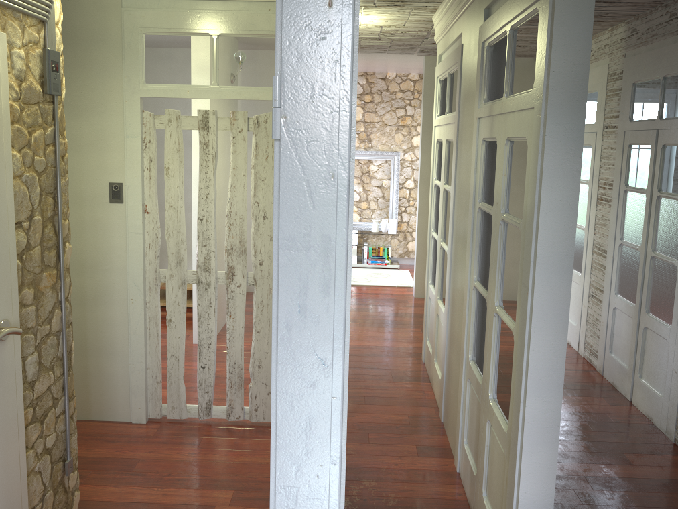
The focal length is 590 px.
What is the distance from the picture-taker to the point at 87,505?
10.5ft

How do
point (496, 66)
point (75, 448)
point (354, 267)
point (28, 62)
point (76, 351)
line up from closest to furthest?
point (28, 62)
point (75, 448)
point (496, 66)
point (76, 351)
point (354, 267)

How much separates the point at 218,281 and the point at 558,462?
2.44m

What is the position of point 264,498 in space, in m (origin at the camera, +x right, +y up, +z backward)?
(-0.40, -1.33, -3.31)

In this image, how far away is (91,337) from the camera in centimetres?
402

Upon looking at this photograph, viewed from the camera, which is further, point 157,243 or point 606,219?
point 606,219

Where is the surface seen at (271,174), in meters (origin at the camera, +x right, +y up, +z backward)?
(-0.44, 0.52, -3.81)

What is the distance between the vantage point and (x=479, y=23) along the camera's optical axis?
10.7 ft

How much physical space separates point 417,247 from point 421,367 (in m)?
2.46

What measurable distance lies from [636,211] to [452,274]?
1742mm

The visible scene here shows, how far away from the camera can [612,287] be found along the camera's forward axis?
4.98 metres

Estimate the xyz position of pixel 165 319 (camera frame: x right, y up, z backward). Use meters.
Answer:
(-1.86, -0.69, -6.39)

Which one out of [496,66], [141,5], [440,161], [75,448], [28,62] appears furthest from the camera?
[440,161]

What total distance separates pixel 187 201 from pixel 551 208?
593cm

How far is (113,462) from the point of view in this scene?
362 cm

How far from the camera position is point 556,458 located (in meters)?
2.33

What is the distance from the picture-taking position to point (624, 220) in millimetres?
4796

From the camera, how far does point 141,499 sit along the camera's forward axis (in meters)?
3.27

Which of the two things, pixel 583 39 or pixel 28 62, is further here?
pixel 28 62

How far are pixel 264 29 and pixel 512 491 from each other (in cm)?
285

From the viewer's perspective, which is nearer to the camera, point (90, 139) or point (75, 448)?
point (75, 448)

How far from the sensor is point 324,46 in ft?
3.00

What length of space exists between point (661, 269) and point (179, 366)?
3441mm
